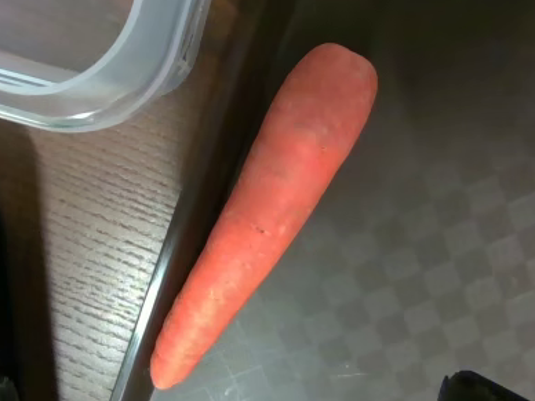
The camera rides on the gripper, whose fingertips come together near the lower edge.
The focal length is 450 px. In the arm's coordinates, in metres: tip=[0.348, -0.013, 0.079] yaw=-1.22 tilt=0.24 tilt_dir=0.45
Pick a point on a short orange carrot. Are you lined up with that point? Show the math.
Short orange carrot: at (320, 108)
Spot straight below the gripper: (232, 296)
Error right in the picture ≈ 0.025 m
Error up in the picture ≈ 0.063 m
Picture right, in the arm's axes = (cos(yaw), sin(yaw)) = (cos(-1.22), sin(-1.22)) = (0.344, -0.939)
Picture up, in the arm's axes = (-sin(yaw), cos(yaw)) = (0.939, 0.344)
Move = error right × picture right + error up × picture up = 0.025 × (0.344, -0.939) + 0.063 × (0.939, 0.344) = (0.068, -0.002) m
New position = tip + move = (0.348, -0.013) + (0.068, -0.002) = (0.416, -0.015) m
Length of the move = √(0.068² + (-0.002)²) = 0.068 m
Lined up (within 0.02 m)? 0.068 ≥ 0.02, so no
